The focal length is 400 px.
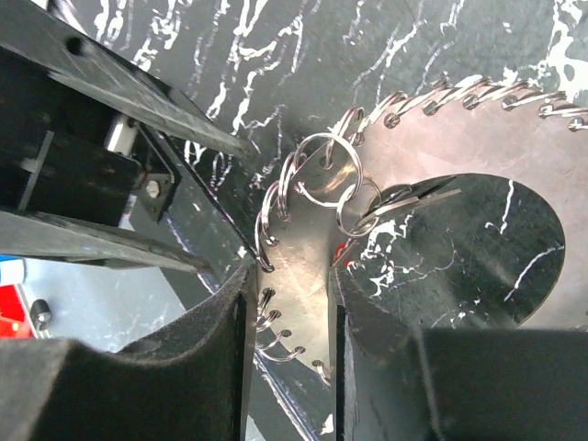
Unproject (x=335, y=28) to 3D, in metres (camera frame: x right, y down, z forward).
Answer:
(0.030, -0.137, 0.284)

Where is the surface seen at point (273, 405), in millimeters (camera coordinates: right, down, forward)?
(-18, 166, 355)

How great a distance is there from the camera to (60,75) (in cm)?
16.3

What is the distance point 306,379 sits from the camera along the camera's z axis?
33.1cm

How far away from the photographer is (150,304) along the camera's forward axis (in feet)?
1.600

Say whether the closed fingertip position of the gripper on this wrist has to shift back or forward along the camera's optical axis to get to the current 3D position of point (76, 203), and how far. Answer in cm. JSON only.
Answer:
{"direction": "forward", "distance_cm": 5.2}

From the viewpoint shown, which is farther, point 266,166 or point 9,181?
point 266,166

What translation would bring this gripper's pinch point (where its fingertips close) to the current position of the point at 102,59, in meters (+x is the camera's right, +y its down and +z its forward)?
(-0.078, -0.085, 0.017)

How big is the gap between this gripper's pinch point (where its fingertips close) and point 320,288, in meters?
0.012

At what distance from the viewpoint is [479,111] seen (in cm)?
12.1

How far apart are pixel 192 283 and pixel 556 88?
35.6 centimetres

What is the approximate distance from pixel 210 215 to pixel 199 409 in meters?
0.347

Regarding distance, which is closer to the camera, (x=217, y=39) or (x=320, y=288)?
(x=320, y=288)

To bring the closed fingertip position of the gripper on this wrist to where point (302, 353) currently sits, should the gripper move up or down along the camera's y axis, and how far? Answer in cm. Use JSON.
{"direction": "down", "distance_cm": 3.5}

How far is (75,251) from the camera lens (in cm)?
16.8

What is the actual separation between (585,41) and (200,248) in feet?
1.149

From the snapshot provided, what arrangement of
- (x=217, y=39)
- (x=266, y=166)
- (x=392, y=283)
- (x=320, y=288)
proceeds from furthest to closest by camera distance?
1. (x=217, y=39)
2. (x=266, y=166)
3. (x=392, y=283)
4. (x=320, y=288)

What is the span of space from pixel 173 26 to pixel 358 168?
365 millimetres

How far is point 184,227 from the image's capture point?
0.431 m

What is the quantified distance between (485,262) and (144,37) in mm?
422

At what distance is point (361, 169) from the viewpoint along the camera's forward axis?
0.132m

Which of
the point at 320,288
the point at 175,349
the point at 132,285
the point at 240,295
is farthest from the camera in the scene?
the point at 132,285

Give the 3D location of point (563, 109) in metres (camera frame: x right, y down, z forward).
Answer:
(0.082, -0.034, 0.116)

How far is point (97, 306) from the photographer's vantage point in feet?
1.946

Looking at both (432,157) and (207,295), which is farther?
(207,295)

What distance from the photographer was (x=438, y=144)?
0.128 m
